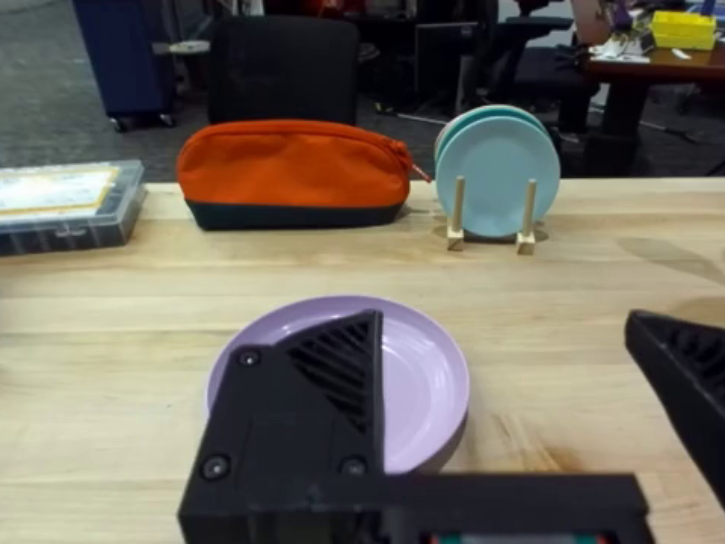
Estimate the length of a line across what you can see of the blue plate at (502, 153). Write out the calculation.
True span ≈ 11.5 cm
Edges: (444, 208), (551, 143)
Apparent span = sqrt((551 - 444)^2 + (208 - 143)^2) = 125 px
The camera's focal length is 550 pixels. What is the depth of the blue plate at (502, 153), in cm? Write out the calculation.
Depth = focal length * true span / apparent span = 550 * 11.5 / 125 = 50.6 cm
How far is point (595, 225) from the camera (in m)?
0.585
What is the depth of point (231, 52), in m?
1.577
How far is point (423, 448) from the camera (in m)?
0.351
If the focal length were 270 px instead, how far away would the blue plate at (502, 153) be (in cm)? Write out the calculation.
Depth = focal length * true span / apparent span = 270 * 11.5 / 125 = 24.8 cm
